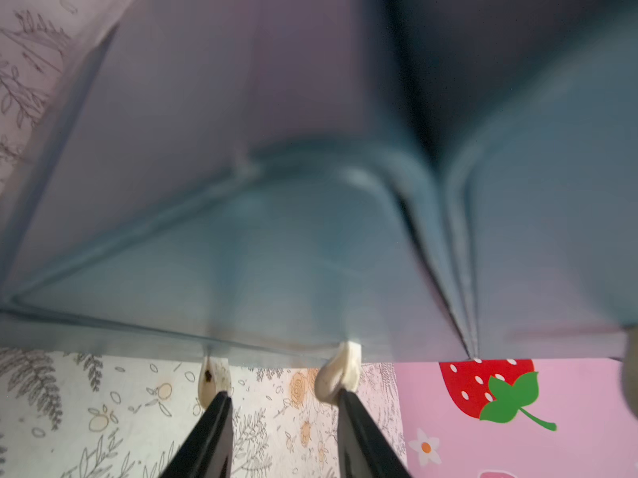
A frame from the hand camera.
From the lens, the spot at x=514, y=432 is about 53.7 centimetres away.
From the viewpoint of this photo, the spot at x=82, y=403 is 10.3 centimetres away.
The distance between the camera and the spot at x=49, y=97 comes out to 11.8 centimetres.
